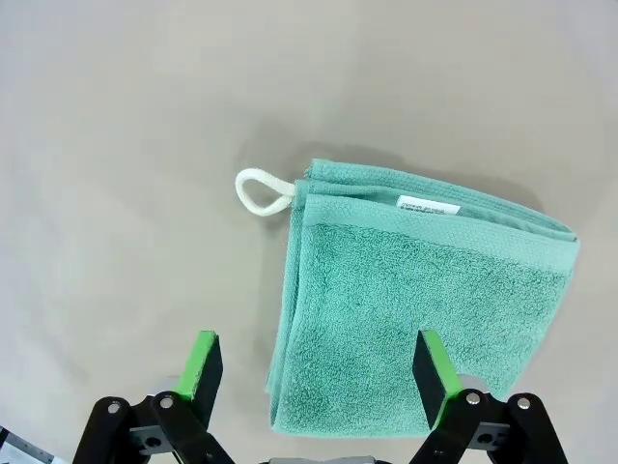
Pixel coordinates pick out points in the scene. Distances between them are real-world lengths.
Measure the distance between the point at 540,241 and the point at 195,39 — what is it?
0.227 m

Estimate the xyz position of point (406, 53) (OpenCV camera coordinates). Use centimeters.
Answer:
(5.1, -9.9, 16.7)

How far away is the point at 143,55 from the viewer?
0.171 meters

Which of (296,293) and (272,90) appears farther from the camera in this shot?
(296,293)

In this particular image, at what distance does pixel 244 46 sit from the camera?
16.9 cm

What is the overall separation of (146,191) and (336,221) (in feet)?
0.391

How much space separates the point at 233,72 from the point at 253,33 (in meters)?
0.025

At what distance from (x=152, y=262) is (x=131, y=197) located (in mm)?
45

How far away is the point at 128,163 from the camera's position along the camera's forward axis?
194mm

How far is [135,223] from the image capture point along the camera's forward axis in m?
0.208

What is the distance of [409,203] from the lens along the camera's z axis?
0.563 feet

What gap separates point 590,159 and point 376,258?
0.166 metres

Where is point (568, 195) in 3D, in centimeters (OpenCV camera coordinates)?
(17.1, -2.8, 18.7)

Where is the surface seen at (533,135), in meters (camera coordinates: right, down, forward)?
(0.135, -0.062, 0.177)

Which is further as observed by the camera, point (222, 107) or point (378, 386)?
point (378, 386)

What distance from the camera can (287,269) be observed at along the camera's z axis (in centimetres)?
19.7

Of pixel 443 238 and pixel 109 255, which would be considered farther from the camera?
pixel 109 255

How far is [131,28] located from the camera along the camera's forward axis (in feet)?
0.539

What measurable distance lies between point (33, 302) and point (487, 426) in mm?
338

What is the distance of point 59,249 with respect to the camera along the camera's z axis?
21.8 cm

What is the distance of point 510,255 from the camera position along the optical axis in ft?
0.579
